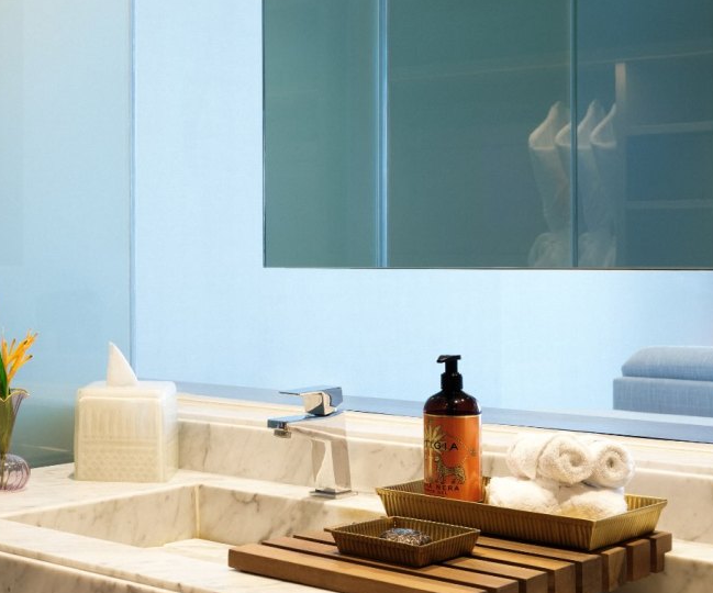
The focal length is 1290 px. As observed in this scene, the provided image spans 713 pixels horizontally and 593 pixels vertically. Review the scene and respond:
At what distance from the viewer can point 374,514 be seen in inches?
68.9

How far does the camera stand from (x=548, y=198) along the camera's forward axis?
5.95 feet

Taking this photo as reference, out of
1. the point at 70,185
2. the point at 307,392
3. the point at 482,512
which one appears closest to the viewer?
the point at 482,512

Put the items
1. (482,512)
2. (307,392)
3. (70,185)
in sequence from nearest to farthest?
(482,512), (307,392), (70,185)

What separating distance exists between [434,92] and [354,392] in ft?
1.71

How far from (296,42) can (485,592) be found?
1200mm

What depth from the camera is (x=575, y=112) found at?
1.77 meters

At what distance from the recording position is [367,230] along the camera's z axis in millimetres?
2091

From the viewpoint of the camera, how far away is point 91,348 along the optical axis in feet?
7.62

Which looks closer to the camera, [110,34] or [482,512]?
[482,512]

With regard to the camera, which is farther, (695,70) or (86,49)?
(86,49)

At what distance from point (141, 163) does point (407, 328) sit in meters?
0.66

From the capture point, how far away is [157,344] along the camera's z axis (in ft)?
7.94

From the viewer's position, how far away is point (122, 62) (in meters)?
2.38

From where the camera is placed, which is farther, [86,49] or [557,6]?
[86,49]

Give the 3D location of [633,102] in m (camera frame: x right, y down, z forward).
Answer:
(0.36, -0.25, 1.70)

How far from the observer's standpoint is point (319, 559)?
140 cm

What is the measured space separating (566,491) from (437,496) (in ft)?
0.55

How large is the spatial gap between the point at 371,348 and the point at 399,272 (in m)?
0.14

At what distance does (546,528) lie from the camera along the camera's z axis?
146 centimetres

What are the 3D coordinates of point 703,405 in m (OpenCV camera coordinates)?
(0.46, 0.15, 1.70)

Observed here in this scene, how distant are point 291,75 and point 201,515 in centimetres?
76

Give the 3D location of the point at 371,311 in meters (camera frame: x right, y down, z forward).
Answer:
(0.03, 0.02, 2.12)
